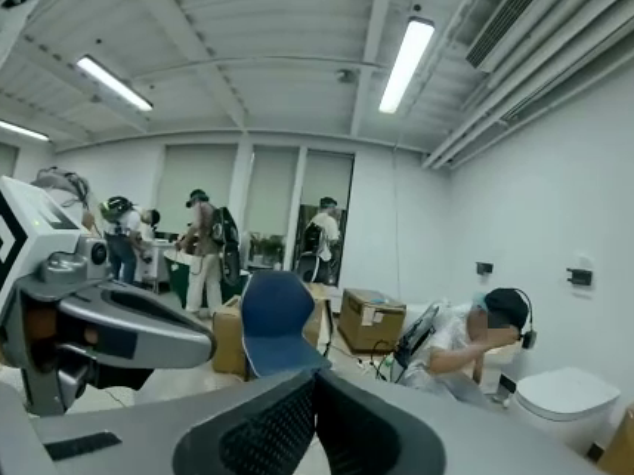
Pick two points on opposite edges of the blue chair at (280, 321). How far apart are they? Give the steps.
Physical size ≈ 42.8 cm
Endpoints: (243, 329), (310, 315)
Apparent size = sqrt((310 - 243)^2 + (329 - 315)^2) = 68 px
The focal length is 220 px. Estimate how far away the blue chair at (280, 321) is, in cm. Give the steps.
Depth = focal length * physical size / apparent size = 220 * 42.8 / 68 = 138.5 cm
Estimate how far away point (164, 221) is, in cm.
376.3
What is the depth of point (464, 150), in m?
2.701
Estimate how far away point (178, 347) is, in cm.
11.4
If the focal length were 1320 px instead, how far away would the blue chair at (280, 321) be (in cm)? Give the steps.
Depth = focal length * physical size / apparent size = 1320 * 42.8 / 68 = 830.8 cm
